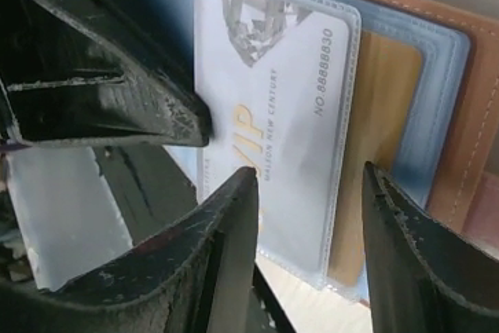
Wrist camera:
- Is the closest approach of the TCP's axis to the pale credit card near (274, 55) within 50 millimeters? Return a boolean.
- true
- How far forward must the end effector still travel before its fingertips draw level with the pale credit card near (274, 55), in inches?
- 1.1 inches
